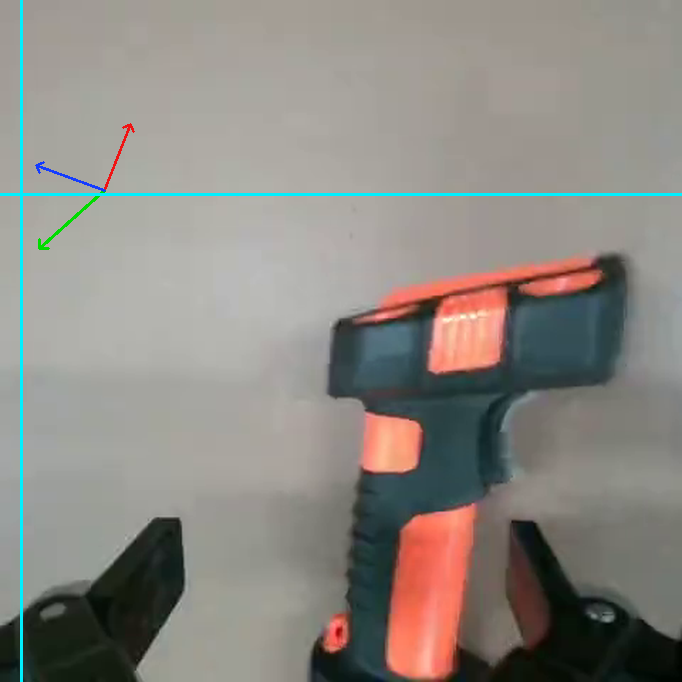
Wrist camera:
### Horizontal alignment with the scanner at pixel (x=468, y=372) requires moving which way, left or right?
Right.

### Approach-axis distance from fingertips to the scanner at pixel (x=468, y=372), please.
About 0.7 in.

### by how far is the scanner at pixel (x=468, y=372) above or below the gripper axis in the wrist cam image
1.6 in up.

